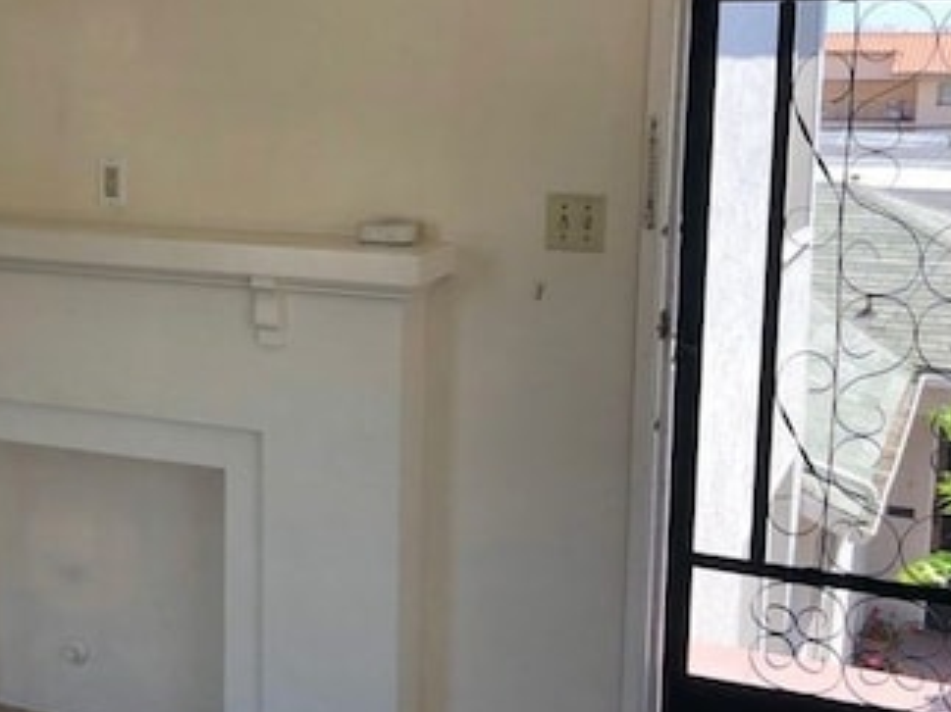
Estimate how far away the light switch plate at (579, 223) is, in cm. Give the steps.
Endpoints: (544, 223), (606, 223)
True size ~ 11.3 cm
Size in the image = 606 - 544 = 62 px
Focal length ~ 1420 px
Depth = focal length * true size / size in the image = 1420 * 11.3 / 62 = 258.8 cm
